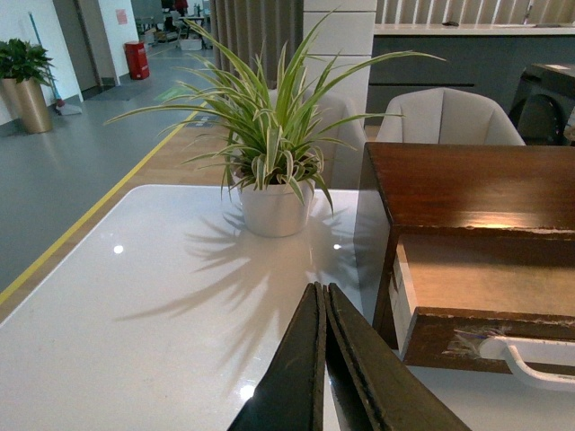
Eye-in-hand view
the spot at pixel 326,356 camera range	0.089 m
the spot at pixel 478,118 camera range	1.124 m
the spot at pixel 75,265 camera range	0.668 m
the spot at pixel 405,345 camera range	0.338 m
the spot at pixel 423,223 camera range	0.386 m
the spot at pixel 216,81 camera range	0.663 m
